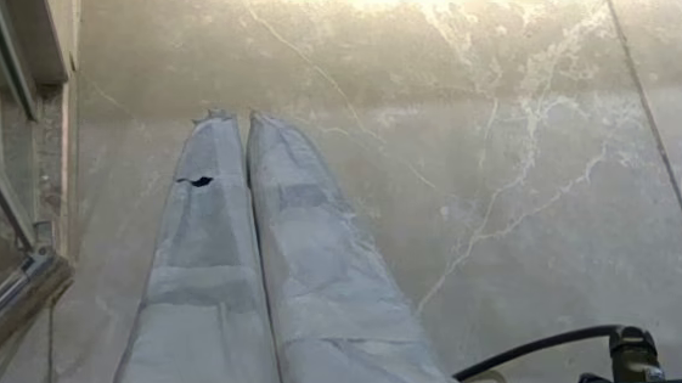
> How far back from the lens is pixel (x=670, y=85)? Round it. Spell it out.
seventy-eight centimetres
> Estimate how far from the lens pixel (x=82, y=315) is. Round it. Spell it out.
sixty-one centimetres
> Pixel (x=505, y=189): less than 100 centimetres from camera?
yes
> Where along the depth axis is pixel (x=85, y=34), counting from the camera? Round it. Spell it out.
seventy-two centimetres
